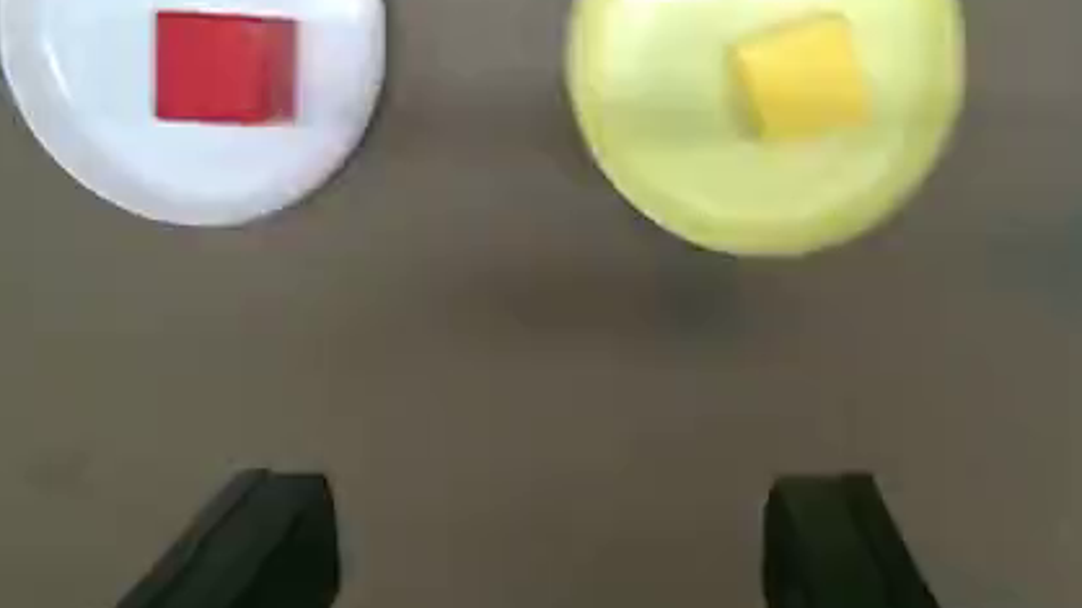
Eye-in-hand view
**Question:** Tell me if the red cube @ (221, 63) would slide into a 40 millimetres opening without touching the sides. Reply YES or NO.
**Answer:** NO

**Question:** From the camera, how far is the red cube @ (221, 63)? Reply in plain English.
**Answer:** It's 435 millimetres away.

